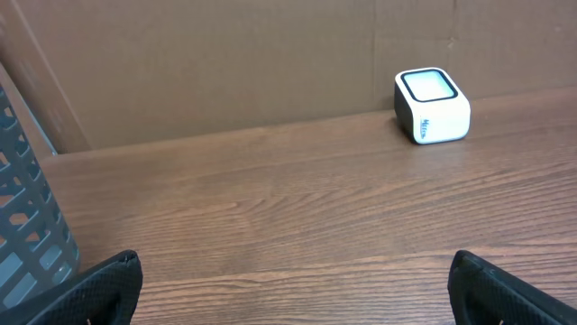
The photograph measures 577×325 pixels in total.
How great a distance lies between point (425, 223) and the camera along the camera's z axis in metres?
0.328

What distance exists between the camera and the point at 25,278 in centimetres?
22.8

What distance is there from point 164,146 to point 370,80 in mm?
450

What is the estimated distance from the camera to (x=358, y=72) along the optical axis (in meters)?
0.590

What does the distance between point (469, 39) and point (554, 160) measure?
28.3 centimetres

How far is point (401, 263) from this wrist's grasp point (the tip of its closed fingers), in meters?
0.231

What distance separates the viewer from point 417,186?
387mm

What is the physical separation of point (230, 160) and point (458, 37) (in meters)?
0.488

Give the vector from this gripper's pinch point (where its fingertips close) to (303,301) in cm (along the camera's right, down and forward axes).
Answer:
(1.3, 9.2, 17.2)

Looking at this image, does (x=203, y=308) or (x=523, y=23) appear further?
(x=523, y=23)

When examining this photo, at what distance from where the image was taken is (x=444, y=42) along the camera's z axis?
1.831 ft

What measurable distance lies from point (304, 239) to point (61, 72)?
624 mm

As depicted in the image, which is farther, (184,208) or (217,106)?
(217,106)

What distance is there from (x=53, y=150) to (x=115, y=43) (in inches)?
13.11

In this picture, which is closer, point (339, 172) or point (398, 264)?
point (398, 264)

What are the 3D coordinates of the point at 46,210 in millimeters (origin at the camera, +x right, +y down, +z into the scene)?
(-213, 41, 253)

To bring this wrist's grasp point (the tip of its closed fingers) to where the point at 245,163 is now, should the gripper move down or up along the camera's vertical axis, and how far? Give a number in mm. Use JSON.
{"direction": "up", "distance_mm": 33}

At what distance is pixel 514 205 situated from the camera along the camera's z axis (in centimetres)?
33.2

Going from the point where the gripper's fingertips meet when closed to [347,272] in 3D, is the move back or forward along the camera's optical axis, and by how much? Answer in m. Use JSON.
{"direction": "forward", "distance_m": 0.192}

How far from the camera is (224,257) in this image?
32.5cm

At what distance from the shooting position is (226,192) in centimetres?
43.6

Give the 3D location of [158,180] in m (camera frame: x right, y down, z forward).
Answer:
(-0.224, 0.028, 0.497)

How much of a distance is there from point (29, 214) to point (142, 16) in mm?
449

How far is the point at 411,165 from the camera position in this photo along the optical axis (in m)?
0.430

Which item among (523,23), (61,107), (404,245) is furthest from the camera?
(61,107)

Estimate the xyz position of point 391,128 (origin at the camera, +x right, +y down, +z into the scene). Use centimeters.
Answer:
(18.8, -6.4, 54.0)

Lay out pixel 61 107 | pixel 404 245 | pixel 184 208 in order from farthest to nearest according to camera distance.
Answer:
pixel 61 107, pixel 184 208, pixel 404 245
